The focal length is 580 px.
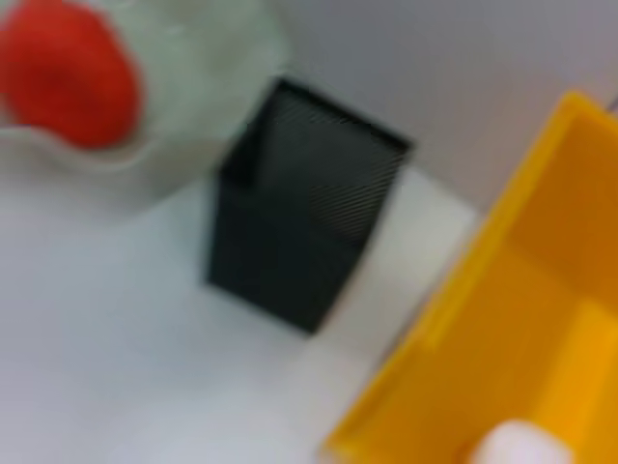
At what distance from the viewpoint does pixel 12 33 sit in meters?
0.30

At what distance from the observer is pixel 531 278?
15.35 inches

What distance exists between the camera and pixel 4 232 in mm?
322

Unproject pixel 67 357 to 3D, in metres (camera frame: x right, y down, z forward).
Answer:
(-0.125, 0.062, 0.298)

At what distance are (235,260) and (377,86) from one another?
0.520 ft

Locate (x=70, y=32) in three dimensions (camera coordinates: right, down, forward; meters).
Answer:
(-0.128, -0.105, 0.307)

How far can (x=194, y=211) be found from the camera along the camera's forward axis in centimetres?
36.0

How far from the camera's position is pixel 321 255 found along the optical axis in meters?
0.28

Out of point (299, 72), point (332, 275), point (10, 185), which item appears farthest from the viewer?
point (299, 72)

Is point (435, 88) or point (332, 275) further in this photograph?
point (435, 88)

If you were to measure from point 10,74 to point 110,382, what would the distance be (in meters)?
0.17

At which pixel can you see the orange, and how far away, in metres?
[63, 72], 0.303 metres

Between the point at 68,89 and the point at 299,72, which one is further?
the point at 299,72

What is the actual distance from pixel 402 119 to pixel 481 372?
169 mm

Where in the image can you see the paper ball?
[521, 446]

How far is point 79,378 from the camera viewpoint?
0.29 m

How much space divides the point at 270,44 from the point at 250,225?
6.41 inches

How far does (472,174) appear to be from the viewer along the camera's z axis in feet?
1.31

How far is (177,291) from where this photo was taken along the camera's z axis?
33.0 centimetres
